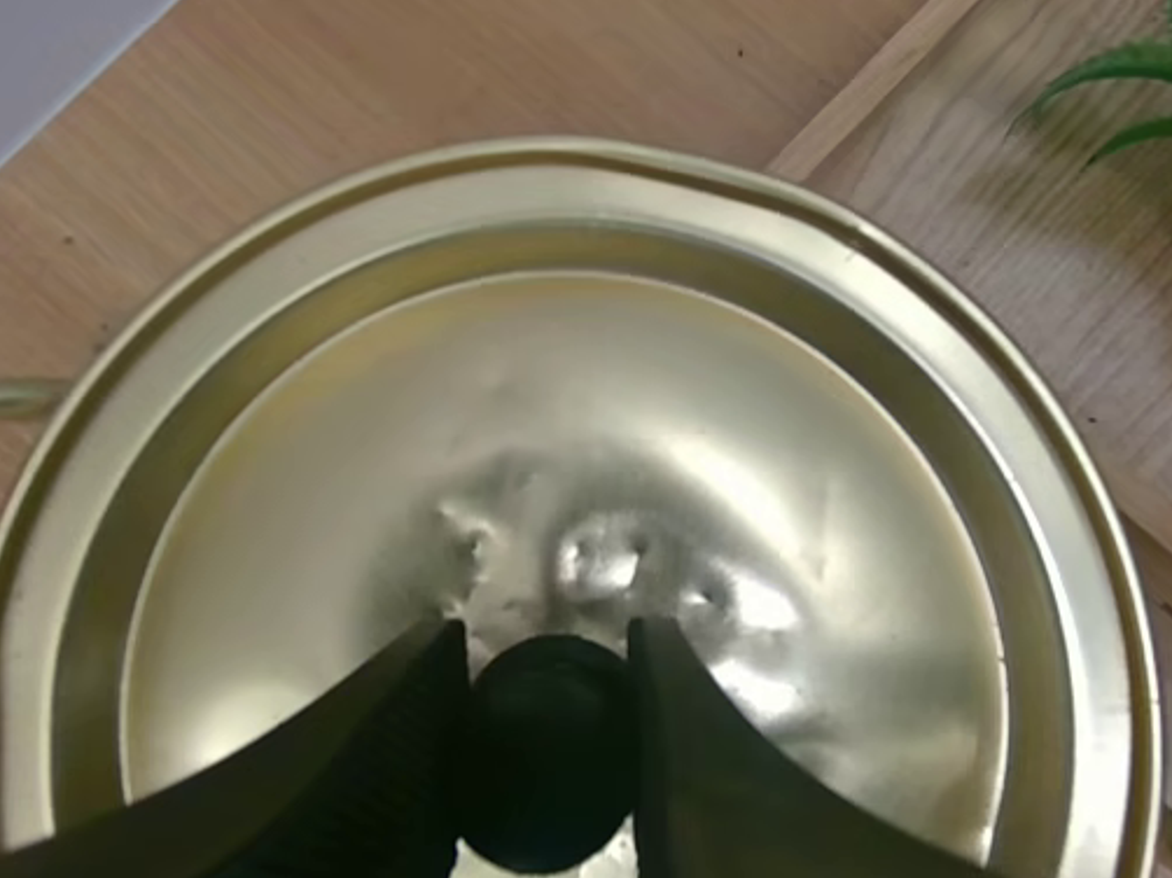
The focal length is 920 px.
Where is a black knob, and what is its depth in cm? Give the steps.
Location: (547, 757)
Endpoints: (548, 636), (548, 874)
Apparent size = 874 − 636 = 238 px
Physical size ≈ 3.0 cm
Depth = focal length × physical size / apparent size = 920 × 3.0 / 238 = 11.6 cm
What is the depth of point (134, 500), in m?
0.137
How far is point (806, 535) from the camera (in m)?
0.141
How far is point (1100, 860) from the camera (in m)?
0.129
